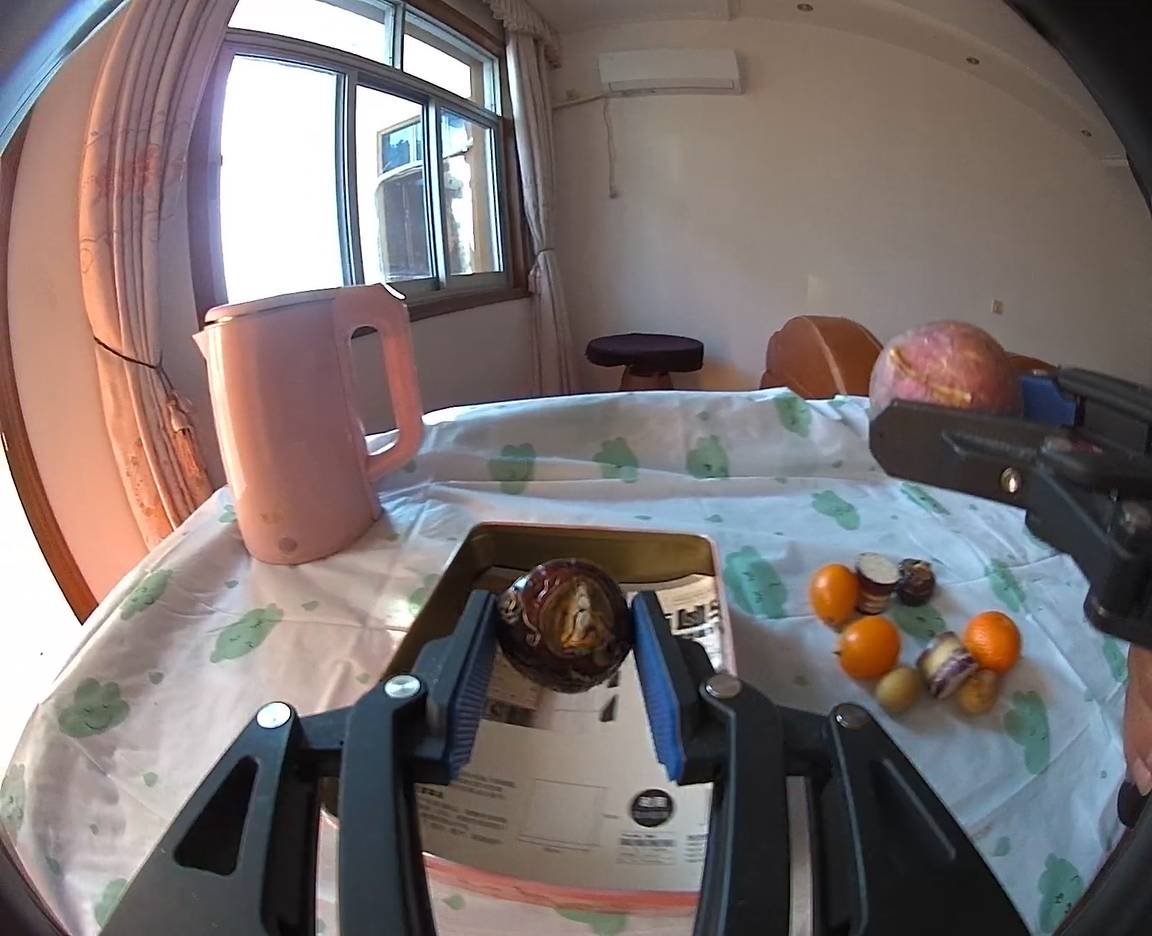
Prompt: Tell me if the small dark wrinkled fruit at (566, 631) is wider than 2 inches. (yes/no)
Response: no

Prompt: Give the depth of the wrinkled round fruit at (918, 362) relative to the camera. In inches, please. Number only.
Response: 2.9

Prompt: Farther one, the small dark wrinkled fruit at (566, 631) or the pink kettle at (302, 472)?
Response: pink kettle

